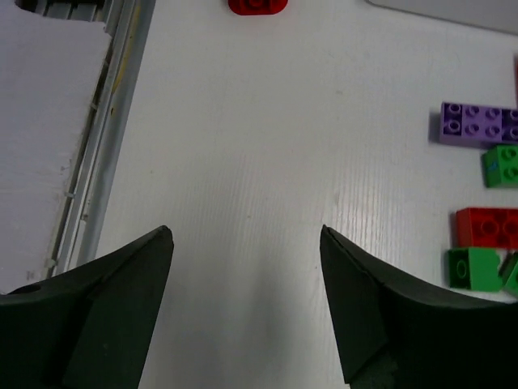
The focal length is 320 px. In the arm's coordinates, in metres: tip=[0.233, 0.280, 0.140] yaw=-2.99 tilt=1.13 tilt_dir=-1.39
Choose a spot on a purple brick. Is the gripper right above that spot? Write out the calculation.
Purple brick: pixel (475, 126)
Going straight down, the gripper lands at: (259, 254)
Gap right in the picture ≈ 0.180 m
Gap up in the picture ≈ 0.103 m
Picture right, in the arm's axes = (cos(yaw), sin(yaw)) = (cos(-2.99), sin(-2.99)) = (-0.989, -0.151)
Picture up, in the arm's axes = (-sin(yaw), cos(yaw)) = (0.151, -0.989)
Move = gap right × picture right + gap up × picture up = 0.180 × (-0.989, -0.151) + 0.103 × (0.151, -0.989) = (-0.162, -0.129) m
Goal = tip + move = (0.233, 0.280) + (-0.162, -0.129) = (0.071, 0.151) m
Distance to move = √((-0.162)² + (-0.129)²) = 0.207 m
Lined up (within 0.02 m)? 0.207 ≥ 0.02, so no
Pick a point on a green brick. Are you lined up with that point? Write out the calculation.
Green brick: pixel (473, 265)
Going straight down, the gripper lands at: (259, 254)
Gap right in the picture ≈ 0.158 m
Gap up in the picture ≈ -0.010 m
Picture right, in the arm's axes = (cos(yaw), sin(yaw)) = (cos(-2.99), sin(-2.99)) = (-0.989, -0.151)
Picture up, in the arm's axes = (-sin(yaw), cos(yaw)) = (0.151, -0.989)
Move = gap right × picture right + gap up × picture up = 0.158 × (-0.989, -0.151) + (-0.010) × (0.151, -0.989) = (-0.158, -0.014) m
Goal = tip + move = (0.233, 0.280) + (-0.158, -0.014) = (0.075, 0.266) m
Distance to move = √((-0.158)² + (-0.014)²) = 0.159 m
Lined up (within 0.02 m)? 0.159 ≥ 0.02, so no
